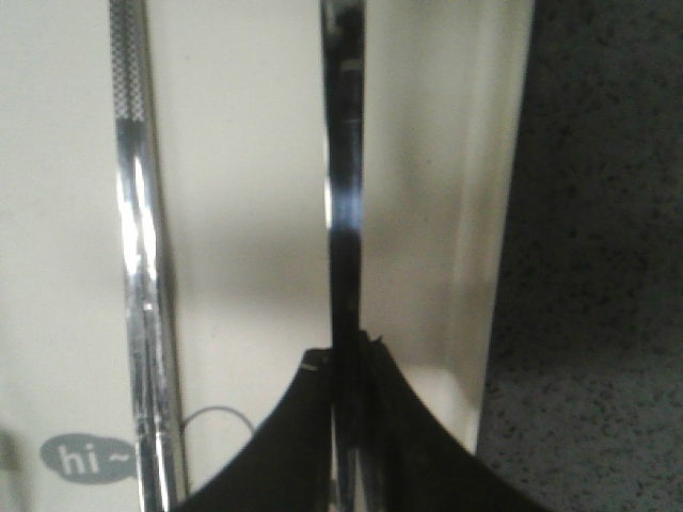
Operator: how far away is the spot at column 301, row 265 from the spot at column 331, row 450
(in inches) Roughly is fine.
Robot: My estimate is 3 in.
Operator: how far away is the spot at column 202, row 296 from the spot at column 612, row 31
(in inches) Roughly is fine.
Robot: My estimate is 5 in.
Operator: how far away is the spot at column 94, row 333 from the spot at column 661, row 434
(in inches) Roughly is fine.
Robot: My estimate is 7 in.
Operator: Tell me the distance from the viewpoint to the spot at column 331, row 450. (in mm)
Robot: 75 mm or so.
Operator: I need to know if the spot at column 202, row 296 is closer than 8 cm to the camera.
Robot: Nope
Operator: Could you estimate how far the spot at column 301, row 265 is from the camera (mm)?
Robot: It's roughly 145 mm from the lens.
